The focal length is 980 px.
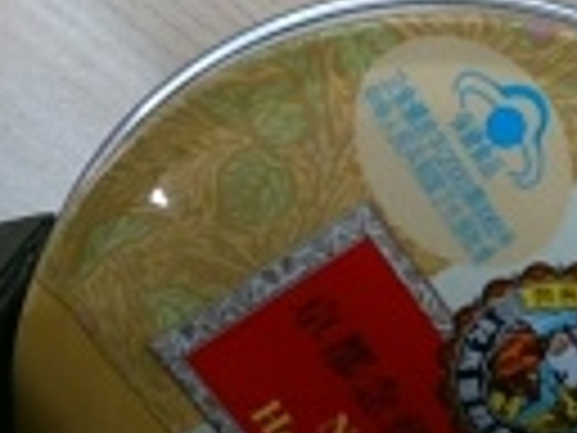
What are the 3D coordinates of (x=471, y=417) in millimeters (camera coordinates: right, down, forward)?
(13, 14, 68)

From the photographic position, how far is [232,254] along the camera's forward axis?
6.7 centimetres

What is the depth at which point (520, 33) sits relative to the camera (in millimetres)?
63

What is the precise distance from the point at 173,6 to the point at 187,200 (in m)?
0.09

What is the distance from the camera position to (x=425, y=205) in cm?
6.5

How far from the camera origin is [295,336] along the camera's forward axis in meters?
0.07

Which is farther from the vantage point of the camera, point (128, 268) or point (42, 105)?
point (42, 105)

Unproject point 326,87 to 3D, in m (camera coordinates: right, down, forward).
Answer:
(0.003, -0.008, 0.064)

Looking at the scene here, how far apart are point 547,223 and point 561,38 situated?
12 mm

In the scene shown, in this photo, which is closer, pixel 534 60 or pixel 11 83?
pixel 534 60

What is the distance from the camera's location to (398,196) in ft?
0.21

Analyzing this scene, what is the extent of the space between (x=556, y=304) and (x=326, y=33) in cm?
2.4

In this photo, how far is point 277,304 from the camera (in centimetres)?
6.7

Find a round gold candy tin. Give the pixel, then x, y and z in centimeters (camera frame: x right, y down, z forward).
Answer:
[453,385], at (1.1, 1.2, 6.7)

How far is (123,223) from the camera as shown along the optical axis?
6.8 centimetres

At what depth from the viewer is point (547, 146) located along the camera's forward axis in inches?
2.50
